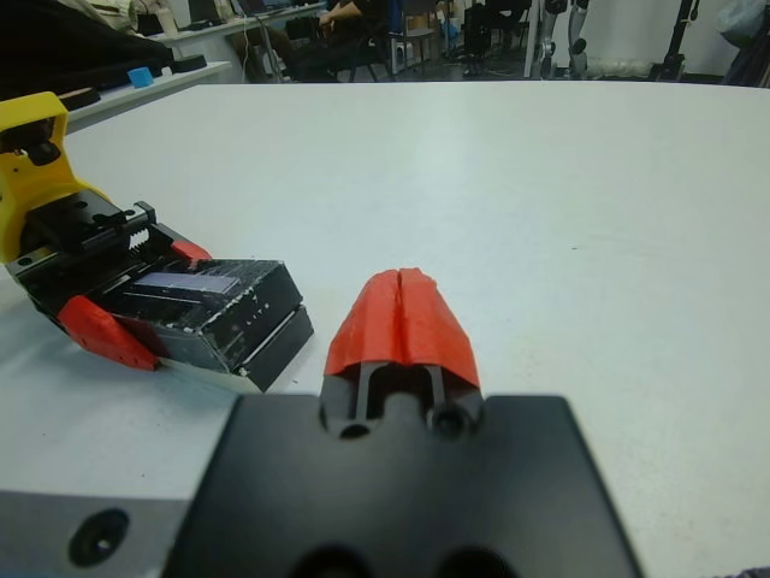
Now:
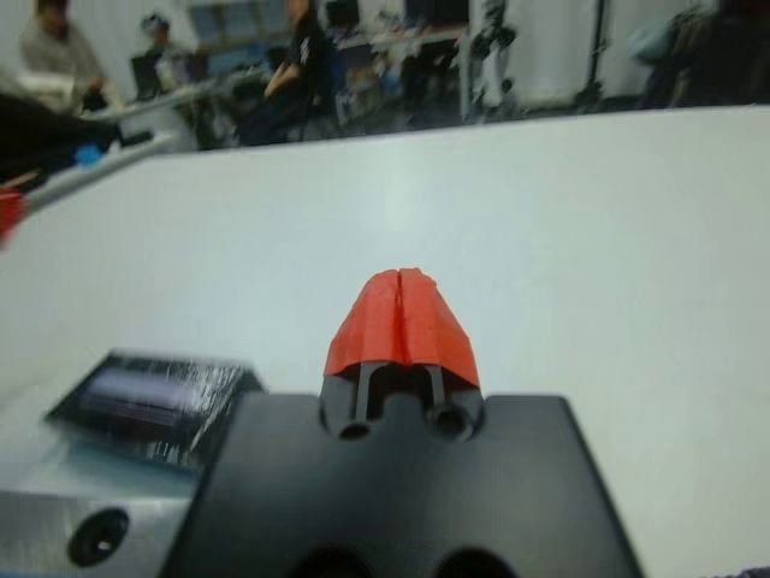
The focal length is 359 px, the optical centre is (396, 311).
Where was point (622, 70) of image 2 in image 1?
[708, 46]
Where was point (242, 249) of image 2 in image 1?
[284, 184]
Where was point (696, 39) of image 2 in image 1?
out of view
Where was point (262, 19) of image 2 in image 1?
out of view
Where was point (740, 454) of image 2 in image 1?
out of view
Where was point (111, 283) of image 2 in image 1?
[155, 202]
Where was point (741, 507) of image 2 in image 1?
out of view
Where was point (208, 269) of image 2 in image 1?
[249, 199]
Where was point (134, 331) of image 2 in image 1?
hidden
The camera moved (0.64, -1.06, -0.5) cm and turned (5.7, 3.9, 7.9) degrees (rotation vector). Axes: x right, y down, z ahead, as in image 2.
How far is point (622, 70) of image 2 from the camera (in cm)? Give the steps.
Same point in image 1: (708, 46)
Lens distortion: too large to triangulate
Depth ≈ 253.4 cm
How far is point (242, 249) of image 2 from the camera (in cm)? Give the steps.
Same point in image 1: (284, 184)
Lens distortion: small
With the camera's turn undone = (284, 184) rotated by (-5.7, -3.9, -7.9) degrees = (246, 238)
Shift in y = 238 − 249 = -11 px
Pixels from centre = 238 − 311 = -73 px
Depth = (focal length × move down − pixels from centre × move ahead) / shift = (359 × (-1.06) − (-73) × (-0.5)) / (-11) = (-380.54 − 36.5) / (-11) = -417.04 / (-11) = 37.9 cm
